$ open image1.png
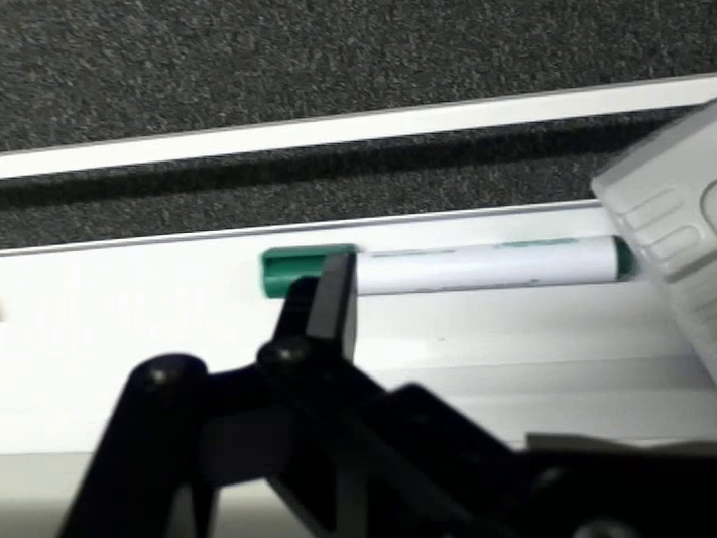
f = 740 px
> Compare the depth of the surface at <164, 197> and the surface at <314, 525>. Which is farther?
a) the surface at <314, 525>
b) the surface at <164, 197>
b) the surface at <164, 197>
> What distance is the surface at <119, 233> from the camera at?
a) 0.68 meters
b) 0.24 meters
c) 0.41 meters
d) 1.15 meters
d) 1.15 meters
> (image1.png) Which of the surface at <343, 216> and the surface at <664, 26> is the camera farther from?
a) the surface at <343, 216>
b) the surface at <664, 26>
a) the surface at <343, 216>
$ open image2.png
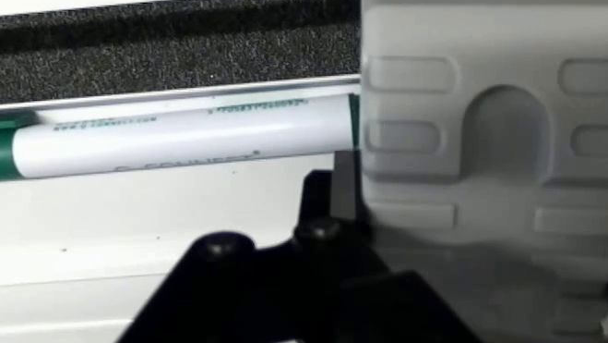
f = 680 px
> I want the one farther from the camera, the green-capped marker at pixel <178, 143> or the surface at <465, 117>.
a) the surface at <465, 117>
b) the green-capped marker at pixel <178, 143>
b) the green-capped marker at pixel <178, 143>
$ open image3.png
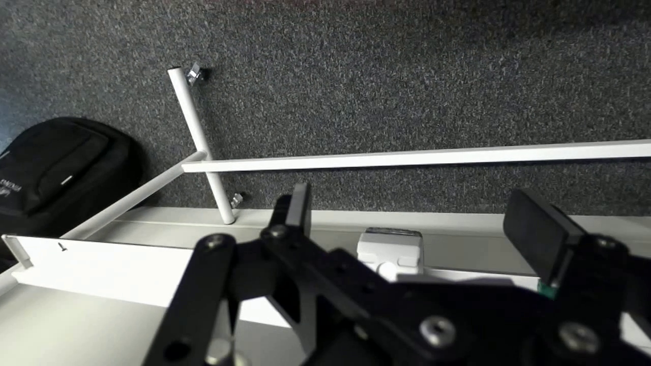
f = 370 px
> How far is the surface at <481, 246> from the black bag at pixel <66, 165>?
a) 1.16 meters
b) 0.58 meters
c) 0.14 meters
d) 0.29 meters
a) 1.16 meters
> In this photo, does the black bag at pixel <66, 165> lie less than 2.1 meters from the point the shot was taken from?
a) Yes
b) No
a) Yes
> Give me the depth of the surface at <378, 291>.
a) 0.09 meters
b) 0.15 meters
a) 0.09 meters
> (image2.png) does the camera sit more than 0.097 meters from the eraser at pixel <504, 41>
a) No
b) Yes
b) Yes
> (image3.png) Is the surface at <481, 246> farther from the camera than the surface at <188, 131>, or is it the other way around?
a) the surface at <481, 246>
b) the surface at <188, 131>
b) the surface at <188, 131>
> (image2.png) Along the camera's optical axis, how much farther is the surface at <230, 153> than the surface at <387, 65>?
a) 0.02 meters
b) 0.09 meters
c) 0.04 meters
b) 0.09 meters
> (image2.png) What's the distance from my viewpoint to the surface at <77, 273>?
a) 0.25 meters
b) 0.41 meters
a) 0.25 meters
